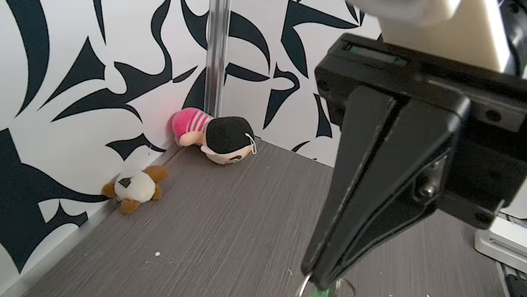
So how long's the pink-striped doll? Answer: 0.183m
